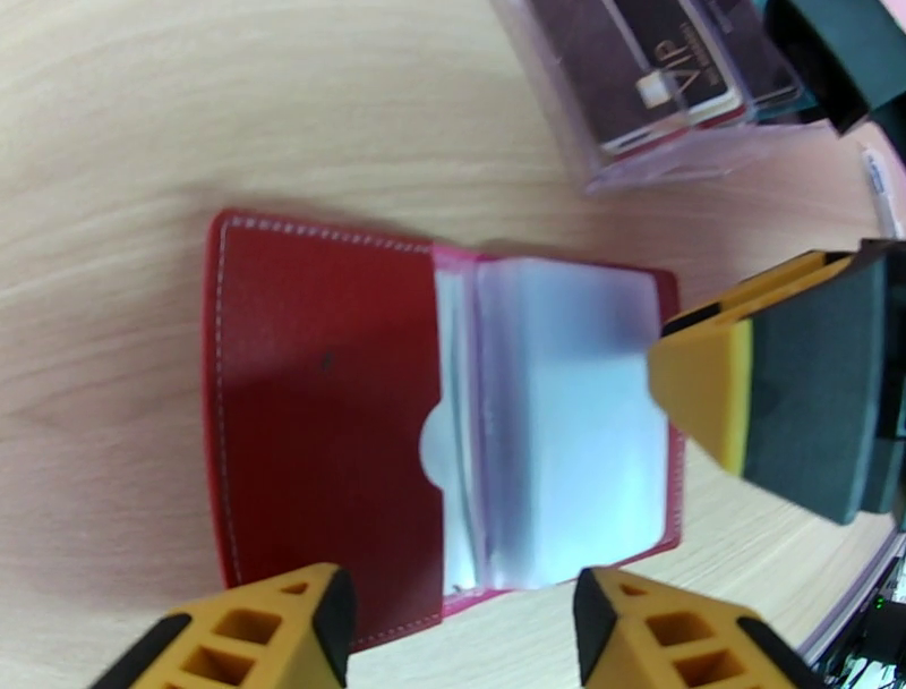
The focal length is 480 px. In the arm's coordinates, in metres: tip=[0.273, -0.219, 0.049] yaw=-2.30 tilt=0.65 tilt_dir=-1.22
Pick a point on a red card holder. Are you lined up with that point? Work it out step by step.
Red card holder: pixel (322, 369)
Where the gripper would land, going straight down: (433, 552)
Error right in the image ≈ -0.028 m
Error up in the image ≈ 0.045 m
Image right, in the arm's axes = (cos(yaw), sin(yaw)) = (cos(-2.30), sin(-2.30)) = (-0.666, -0.746)
Image up, in the arm's axes = (-sin(yaw), cos(yaw)) = (0.746, -0.666)
Move = error right × image right + error up × image up = -0.028 × (-0.666, -0.746) + 0.045 × (0.746, -0.666) = (0.052, -0.009) m
Goal = tip + move = (0.273, -0.219) + (0.052, -0.009) = (0.325, -0.228) m
Length of the move = √(0.052² + (-0.009)²) = 0.053 m
Lined up (within 0.02 m)? 0.053 ≥ 0.02, so no
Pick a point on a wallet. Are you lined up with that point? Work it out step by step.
Wallet: pixel (432, 417)
Where the gripper would land, going straight down: (433, 552)
Error right in the image ≈ 0.000 m
Error up in the image ≈ 0.035 m
Image right, in the arm's axes = (cos(yaw), sin(yaw)) = (cos(-2.30), sin(-2.30)) = (-0.666, -0.746)
Image up, in the arm's axes = (-sin(yaw), cos(yaw)) = (0.746, -0.666)
Move = error right × image right + error up × image up = 0.000 × (-0.666, -0.746) + 0.035 × (0.746, -0.666) = (0.026, -0.023) m
Goal = tip + move = (0.273, -0.219) + (0.026, -0.023) = (0.299, -0.242) m
Length of the move = √(0.026² + (-0.023)²) = 0.035 m
Lined up (within 0.02 m)? 0.035 ≥ 0.02, so no
